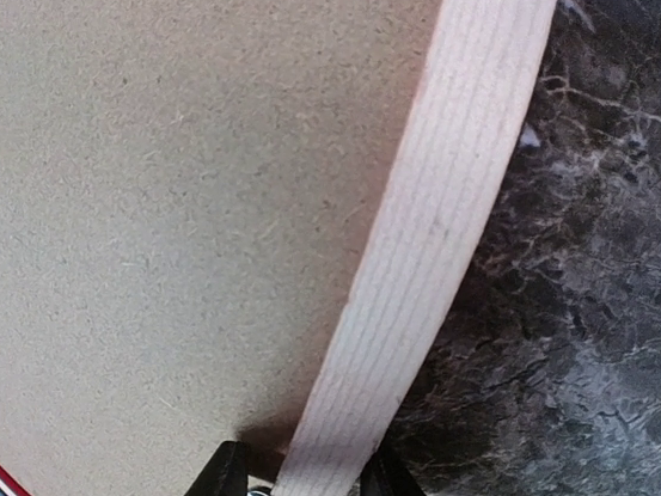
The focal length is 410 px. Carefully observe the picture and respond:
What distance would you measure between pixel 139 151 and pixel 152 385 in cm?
6.1

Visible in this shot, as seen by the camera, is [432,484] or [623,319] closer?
[623,319]

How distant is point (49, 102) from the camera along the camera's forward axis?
3.26 inches

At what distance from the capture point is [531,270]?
7.4 centimetres

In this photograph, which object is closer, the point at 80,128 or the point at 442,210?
the point at 442,210

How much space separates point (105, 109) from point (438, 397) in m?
0.10

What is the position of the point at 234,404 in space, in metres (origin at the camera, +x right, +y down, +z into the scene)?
(-0.023, 0.038, 0.092)

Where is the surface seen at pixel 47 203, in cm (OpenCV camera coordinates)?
(-7.6, -1.2, 9.1)

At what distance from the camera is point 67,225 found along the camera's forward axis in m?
0.09

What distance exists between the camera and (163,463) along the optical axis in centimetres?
10.7

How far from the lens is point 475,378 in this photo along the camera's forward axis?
83 mm

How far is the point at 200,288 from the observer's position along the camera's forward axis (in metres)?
0.09

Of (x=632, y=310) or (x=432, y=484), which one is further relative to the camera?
(x=432, y=484)

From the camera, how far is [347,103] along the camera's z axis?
68 millimetres

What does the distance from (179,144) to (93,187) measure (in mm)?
28

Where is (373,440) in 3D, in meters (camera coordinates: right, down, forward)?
(0.009, 0.036, 0.071)

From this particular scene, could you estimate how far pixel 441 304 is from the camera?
62 mm

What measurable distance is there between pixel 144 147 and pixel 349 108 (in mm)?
45

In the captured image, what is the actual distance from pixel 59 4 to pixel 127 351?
0.309ft

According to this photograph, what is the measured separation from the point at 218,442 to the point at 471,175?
0.09m

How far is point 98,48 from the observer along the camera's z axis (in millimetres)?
76
